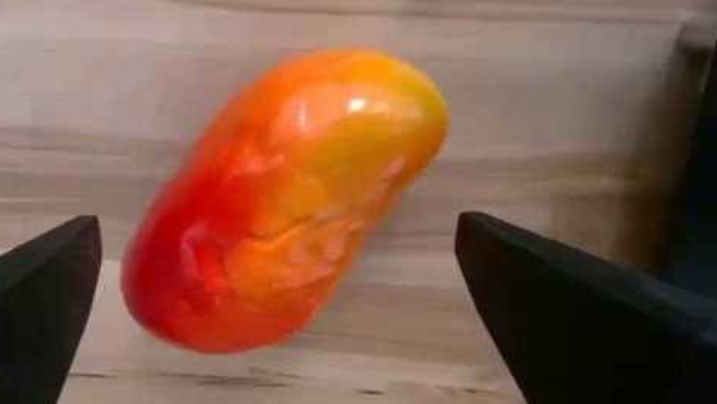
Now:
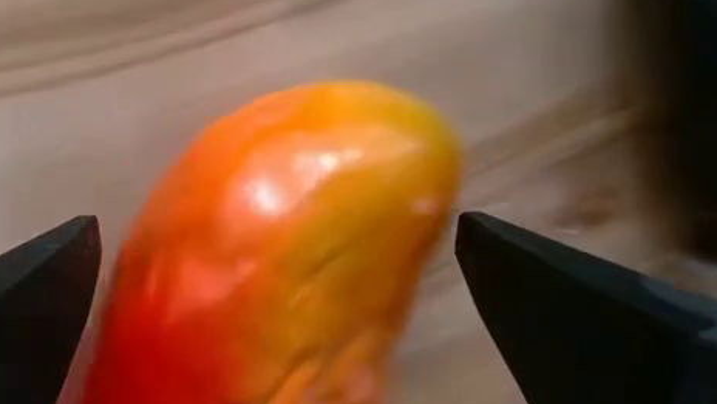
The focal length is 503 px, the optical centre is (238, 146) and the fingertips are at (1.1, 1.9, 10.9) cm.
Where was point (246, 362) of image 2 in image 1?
[266, 213]
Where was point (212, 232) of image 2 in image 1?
[265, 132]
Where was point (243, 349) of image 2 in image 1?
[266, 205]
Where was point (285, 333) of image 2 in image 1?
[293, 203]
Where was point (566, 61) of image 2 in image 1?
[599, 124]
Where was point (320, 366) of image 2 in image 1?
[311, 228]
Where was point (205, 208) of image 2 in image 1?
[265, 115]
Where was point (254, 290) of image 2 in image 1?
[280, 172]
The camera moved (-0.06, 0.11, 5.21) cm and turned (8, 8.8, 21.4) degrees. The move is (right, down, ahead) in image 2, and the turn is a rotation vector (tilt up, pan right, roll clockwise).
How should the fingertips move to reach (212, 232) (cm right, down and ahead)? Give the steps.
Same point in image 1: (265, 132)
Lens distortion: small
Corrected for the turn = (265, 132) rotated by (-8, -8.8, -21.4) degrees = (195, 206)
Shift in y = 206 - 232 = -26 px
Pixels from centre = 206 - 146 = 60 px
Depth = (focal length * move down - pixels from centre * move ahead) / shift = (503 * 0.11 - 60 * 5.21) / (-26) = (55.33 - 312.6) / (-26) = -257.27 / (-26) = 9.9 cm
Right of the camera = (x - centre x) * depth / focal length = (212 - 238) * 9.9 / 503 = -0.5 cm
Down from the camera = (y - centre y) * depth / focal length = (232 - 146) * 9.9 / 503 = 1.7 cm
Offset = (right, down, depth) - fingertips = (-0.5, 1.7, 9.9) - (1.1, 1.9, 10.9) = (-1.6, -0.2, -1.0) cm
If I closed now, would that point be between the fingertips? yes
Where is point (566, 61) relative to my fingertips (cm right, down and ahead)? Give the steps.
Same point in image 1: (599, 124)
Lens distortion: small
Corrected for the turn = (599, 124) rotated by (-8, -8.8, -21.4) degrees = (474, 87)
Shift in x = 474 - 566 = -92 px
Pixels from centre = 474 - 238 = 236 px
Depth = (focal length * move right - pixels from centre * move ahead) / shift = (503 * (-0.06) - 236 * 5.21) / (-92) = (-30.18 - 1229.56) / (-92) = -1259.74 / (-92) = 13.7 cm
Right of the camera = (x - centre x) * depth / focal length = (566 - 238) * 13.7 / 503 = 8.9 cm
Down from the camera = (y - centre y) * depth / focal length = (61 - 146) * 13.7 / 503 = -2.3 cm
Offset = (right, down, depth) - fingertips = (8.9, -2.3, 13.7) - (1.1, 1.9, 10.9) = (7.8, -4.2, 2.8) cm
If I closed now, would that point be between the fingertips? no
